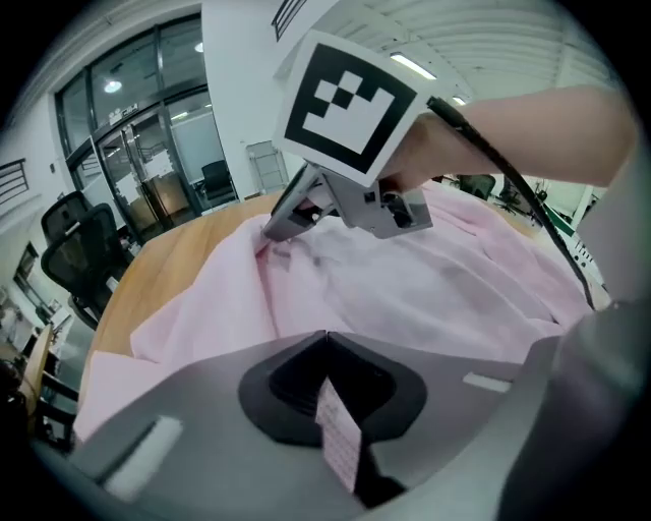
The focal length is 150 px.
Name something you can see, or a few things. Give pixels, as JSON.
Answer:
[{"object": "pink cloth", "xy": [371, 295]}]

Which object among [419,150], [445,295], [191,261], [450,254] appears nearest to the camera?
[419,150]

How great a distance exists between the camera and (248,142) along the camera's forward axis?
2308mm

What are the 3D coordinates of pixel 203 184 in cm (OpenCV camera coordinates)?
(-244.2, -148.7, 248.9)

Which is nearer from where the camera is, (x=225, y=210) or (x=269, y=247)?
(x=269, y=247)

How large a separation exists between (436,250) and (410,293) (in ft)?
0.287

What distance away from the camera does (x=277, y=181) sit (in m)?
2.877

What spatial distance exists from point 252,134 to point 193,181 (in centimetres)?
152.6

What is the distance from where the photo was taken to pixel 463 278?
0.140 m

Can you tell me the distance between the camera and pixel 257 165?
2.569 m

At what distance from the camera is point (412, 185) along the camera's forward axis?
119 mm

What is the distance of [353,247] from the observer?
0.202 m

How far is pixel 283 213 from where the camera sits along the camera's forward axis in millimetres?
144

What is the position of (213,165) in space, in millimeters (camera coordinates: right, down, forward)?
(-2143, -1788, 2329)

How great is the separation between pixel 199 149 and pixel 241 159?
948 mm

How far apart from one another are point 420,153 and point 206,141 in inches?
149.33

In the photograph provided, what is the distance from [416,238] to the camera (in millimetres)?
199

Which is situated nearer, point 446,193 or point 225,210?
point 446,193
